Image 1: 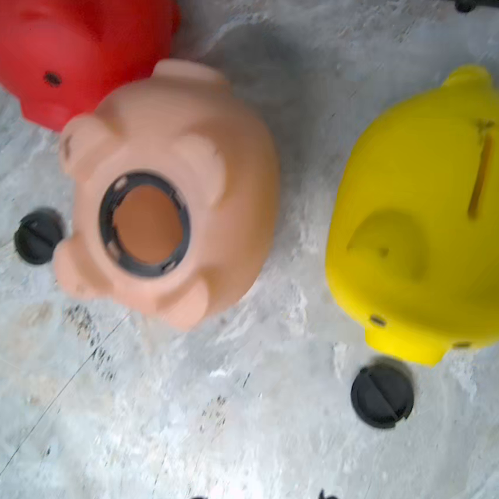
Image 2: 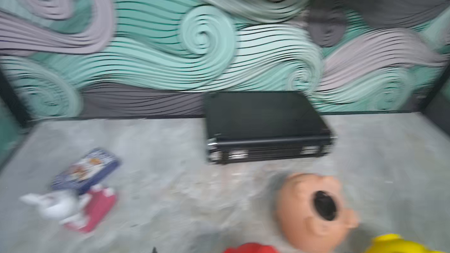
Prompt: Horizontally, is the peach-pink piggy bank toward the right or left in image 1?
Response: left

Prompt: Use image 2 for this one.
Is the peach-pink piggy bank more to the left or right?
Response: right

